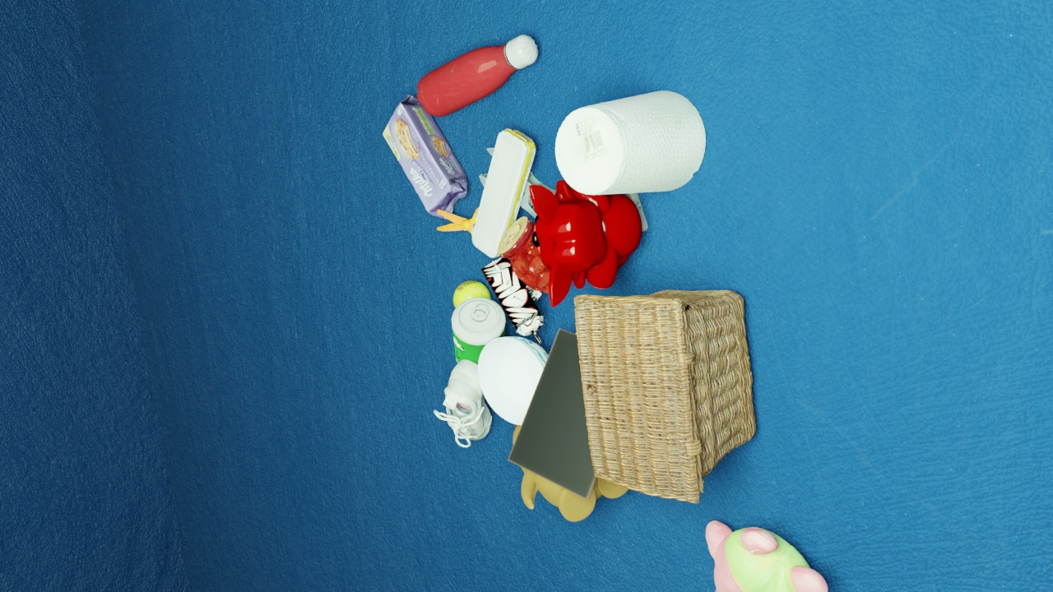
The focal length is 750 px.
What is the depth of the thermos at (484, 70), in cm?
117.5
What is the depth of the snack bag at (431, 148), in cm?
131.5
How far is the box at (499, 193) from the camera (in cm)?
119.0
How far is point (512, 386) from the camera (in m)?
1.169
